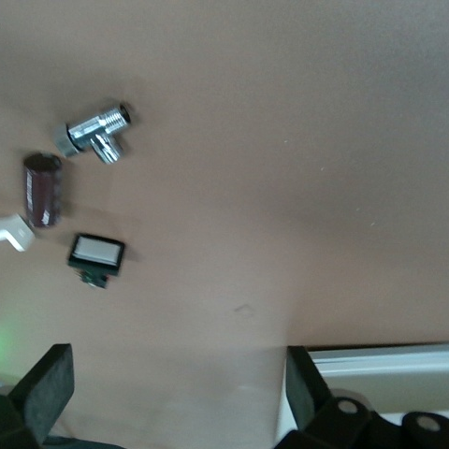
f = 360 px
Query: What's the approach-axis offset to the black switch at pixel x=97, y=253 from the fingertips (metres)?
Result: 0.181 m
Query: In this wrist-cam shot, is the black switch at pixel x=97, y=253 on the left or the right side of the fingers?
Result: Left
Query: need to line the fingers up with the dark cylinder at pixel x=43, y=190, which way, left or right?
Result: Left
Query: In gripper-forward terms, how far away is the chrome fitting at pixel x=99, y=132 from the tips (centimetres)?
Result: 11.2 cm
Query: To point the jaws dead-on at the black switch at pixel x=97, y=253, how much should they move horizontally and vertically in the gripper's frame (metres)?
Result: Left 0.089 m; up 0.022 m
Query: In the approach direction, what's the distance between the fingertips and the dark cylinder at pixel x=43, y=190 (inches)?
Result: 5.3 in
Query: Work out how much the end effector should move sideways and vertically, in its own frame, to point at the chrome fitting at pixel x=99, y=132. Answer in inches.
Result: Left 2.6 in; up 4.9 in
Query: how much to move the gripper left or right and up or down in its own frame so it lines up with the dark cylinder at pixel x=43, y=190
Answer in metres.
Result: Left 0.118 m; up 0.082 m
